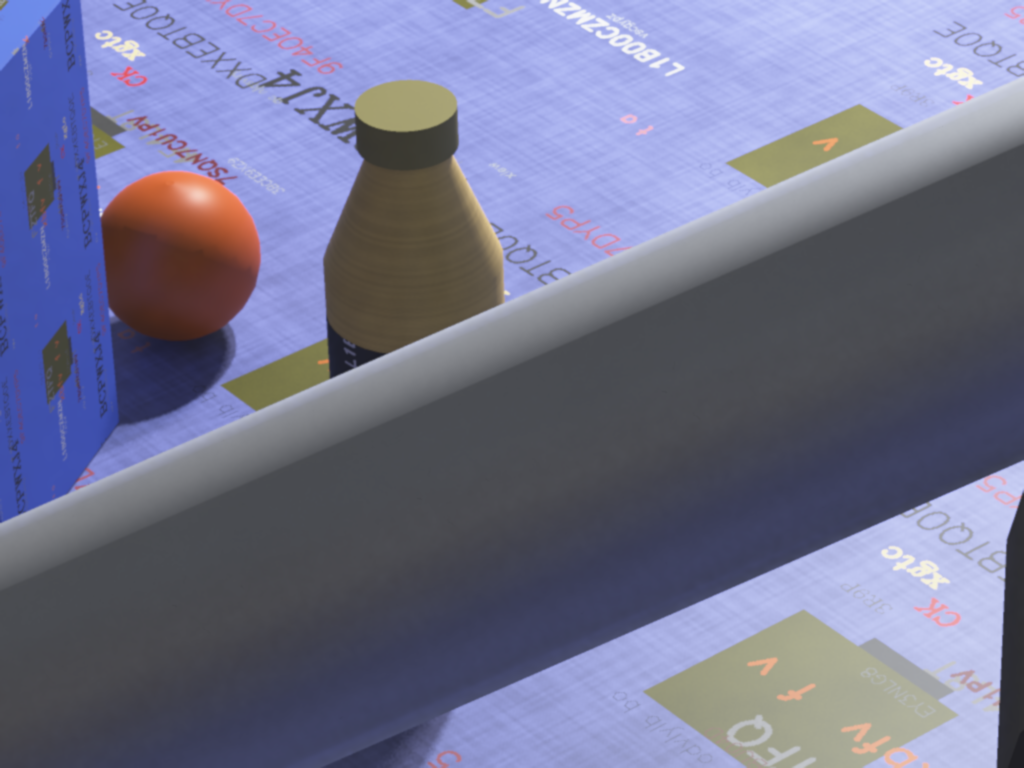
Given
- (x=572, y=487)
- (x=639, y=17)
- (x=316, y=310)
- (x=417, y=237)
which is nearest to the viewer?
(x=572, y=487)

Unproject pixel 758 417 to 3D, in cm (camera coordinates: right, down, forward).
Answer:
(5.1, 0.7, 95.5)

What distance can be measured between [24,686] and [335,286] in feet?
1.328

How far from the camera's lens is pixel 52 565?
0.965 metres

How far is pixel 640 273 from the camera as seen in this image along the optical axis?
974mm

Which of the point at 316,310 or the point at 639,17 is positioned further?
the point at 639,17

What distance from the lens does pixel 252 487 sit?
96.3 cm

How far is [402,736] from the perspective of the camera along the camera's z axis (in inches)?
53.55

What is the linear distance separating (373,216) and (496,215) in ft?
0.900

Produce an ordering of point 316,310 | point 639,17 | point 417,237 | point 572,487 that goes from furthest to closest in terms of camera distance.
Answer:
point 639,17 > point 316,310 > point 417,237 > point 572,487

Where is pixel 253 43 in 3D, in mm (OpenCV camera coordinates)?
(-97, -127, 1714)

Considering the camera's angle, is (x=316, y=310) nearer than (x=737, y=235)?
No

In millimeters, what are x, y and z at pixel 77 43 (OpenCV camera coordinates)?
(-134, -105, 1420)

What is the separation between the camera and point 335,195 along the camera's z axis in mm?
1621

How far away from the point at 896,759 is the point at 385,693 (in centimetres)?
40.3

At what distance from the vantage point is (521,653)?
3.192 feet

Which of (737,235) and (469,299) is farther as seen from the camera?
(469,299)

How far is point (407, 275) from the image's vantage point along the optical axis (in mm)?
1334

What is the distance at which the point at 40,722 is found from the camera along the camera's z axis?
0.956 m

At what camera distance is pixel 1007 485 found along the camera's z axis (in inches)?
57.46

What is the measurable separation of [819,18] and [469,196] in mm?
404

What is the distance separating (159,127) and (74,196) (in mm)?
230

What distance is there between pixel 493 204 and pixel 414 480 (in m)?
0.661
